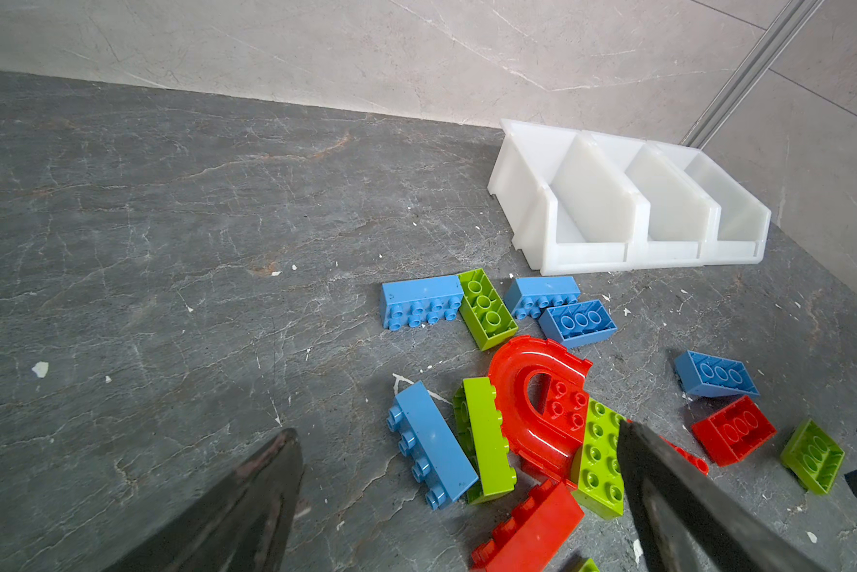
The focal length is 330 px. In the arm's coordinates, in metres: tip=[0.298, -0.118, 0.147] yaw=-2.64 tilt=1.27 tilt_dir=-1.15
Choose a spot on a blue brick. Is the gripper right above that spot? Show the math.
Blue brick: at (444, 467)
Going straight down, the gripper lands at: (406, 537)
Error right in the image ≈ 0.014 m
Error up in the image ≈ 0.025 m
Image right, in the arm's axes = (cos(yaw), sin(yaw)) = (cos(-2.64), sin(-2.64)) = (-0.877, -0.481)
Image up, in the arm's axes = (-sin(yaw), cos(yaw)) = (0.481, -0.877)
Move = error right · image right + error up · image up = 0.014 · (-0.877, -0.481) + 0.025 · (0.481, -0.877) = (0.000, -0.029) m
Goal = tip + move = (0.298, -0.118) + (0.000, -0.029) = (0.298, -0.147) m
Distance to move = √(0.000² + (-0.029)²) = 0.029 m
Lined up (within 0.02 m)? 0.029 ≥ 0.02, so no
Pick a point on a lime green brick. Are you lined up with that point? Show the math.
Lime green brick: at (596, 467)
Going straight down, the gripper lands at: (406, 537)
Error right in the image ≈ 0.122 m
Error up in the image ≈ 0.035 m
Image right, in the arm's axes = (cos(yaw), sin(yaw)) = (cos(-2.64), sin(-2.64)) = (-0.877, -0.481)
Image up, in the arm's axes = (-sin(yaw), cos(yaw)) = (0.481, -0.877)
Move = error right · image right + error up · image up = 0.122 · (-0.877, -0.481) + 0.035 · (0.481, -0.877) = (-0.090, -0.089) m
Goal = tip + move = (0.298, -0.118) + (-0.090, -0.089) = (0.208, -0.207) m
Distance to move = √((-0.090)² + (-0.089)²) = 0.127 m
Lined up (within 0.02 m)? 0.127 ≥ 0.02, so no
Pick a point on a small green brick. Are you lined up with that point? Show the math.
Small green brick: at (812, 455)
Going straight down, the gripper lands at: (406, 537)
Error right in the image ≈ 0.347 m
Error up in the image ≈ 0.058 m
Image right, in the arm's axes = (cos(yaw), sin(yaw)) = (cos(-2.64), sin(-2.64)) = (-0.877, -0.481)
Image up, in the arm's axes = (-sin(yaw), cos(yaw)) = (0.481, -0.877)
Move = error right · image right + error up · image up = 0.347 · (-0.877, -0.481) + 0.058 · (0.481, -0.877) = (-0.276, -0.218) m
Goal = tip + move = (0.298, -0.118) + (-0.276, -0.218) = (0.022, -0.336) m
Distance to move = √((-0.276)² + (-0.218)²) = 0.352 m
Lined up (within 0.02 m)? 0.352 ≥ 0.02, so no
